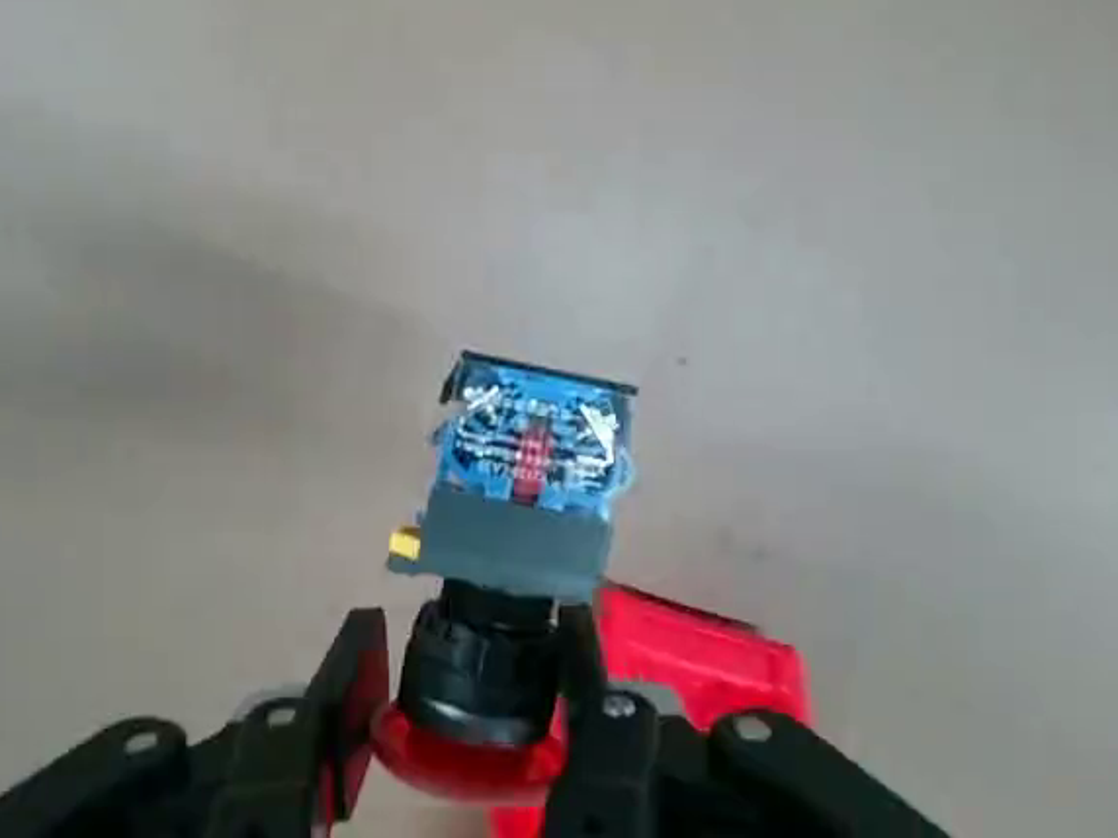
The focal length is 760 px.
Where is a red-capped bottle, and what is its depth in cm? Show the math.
Pixel: (499, 653)
Edges: (457, 797), (498, 594)
Size in the image = √((498 - 457)² + (797 - 594)²) = 207 px
Real size ≈ 3.3 cm
Distance = focal length × real size / size in the image = 760 × 3.3 / 207 = 12.1 cm
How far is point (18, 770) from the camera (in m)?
0.363
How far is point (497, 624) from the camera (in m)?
0.129
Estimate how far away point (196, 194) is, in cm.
32.9
